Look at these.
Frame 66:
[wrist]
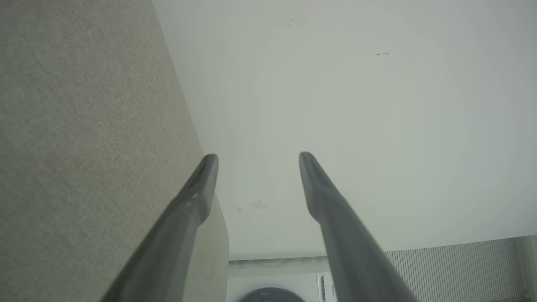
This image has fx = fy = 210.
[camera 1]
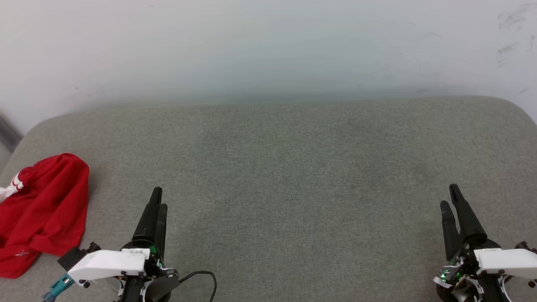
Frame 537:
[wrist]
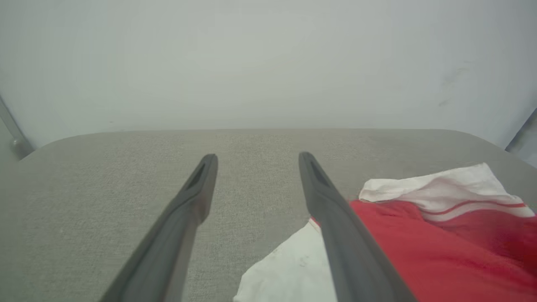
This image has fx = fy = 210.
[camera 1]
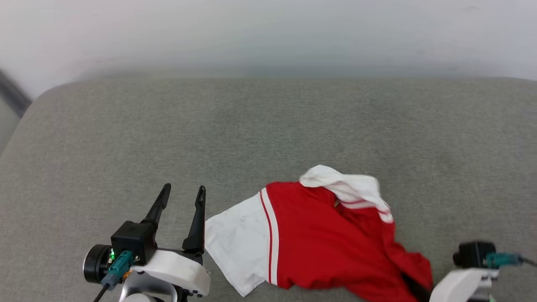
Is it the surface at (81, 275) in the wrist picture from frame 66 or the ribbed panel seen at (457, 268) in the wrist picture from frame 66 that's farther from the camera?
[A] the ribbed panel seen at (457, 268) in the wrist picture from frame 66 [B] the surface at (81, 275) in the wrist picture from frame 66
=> A
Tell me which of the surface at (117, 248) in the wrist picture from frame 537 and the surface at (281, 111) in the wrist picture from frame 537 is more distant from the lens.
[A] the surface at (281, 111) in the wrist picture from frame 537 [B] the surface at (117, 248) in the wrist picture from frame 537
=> A
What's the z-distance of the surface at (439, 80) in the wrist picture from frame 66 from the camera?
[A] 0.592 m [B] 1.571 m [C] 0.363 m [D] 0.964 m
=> A
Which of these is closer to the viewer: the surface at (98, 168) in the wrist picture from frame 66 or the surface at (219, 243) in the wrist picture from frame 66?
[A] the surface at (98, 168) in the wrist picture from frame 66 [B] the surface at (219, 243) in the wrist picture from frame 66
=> A
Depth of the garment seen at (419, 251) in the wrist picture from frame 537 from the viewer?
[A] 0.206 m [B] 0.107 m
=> A
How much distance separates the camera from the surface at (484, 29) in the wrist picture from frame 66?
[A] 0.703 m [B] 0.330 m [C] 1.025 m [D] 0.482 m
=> D
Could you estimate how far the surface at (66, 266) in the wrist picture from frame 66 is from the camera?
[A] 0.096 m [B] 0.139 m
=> B
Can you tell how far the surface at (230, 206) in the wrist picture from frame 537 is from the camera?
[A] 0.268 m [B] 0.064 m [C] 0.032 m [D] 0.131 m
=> A
